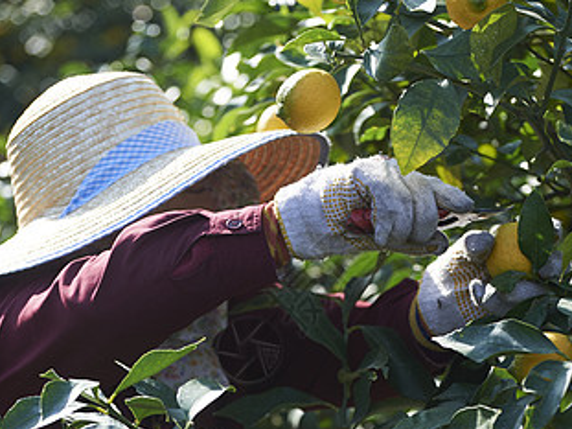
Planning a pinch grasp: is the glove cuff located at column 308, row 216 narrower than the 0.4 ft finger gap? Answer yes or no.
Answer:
Yes.
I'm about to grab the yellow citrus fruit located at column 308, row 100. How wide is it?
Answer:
0.2 ft.
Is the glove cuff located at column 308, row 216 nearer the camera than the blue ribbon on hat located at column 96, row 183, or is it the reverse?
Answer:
The glove cuff.
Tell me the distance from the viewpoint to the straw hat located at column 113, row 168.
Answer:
5.5 ft.
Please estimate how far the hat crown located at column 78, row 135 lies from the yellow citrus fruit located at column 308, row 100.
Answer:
1.1 ft.
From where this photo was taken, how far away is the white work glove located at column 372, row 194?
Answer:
4.6 ft.
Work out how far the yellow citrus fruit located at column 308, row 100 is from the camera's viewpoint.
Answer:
4.7 ft.
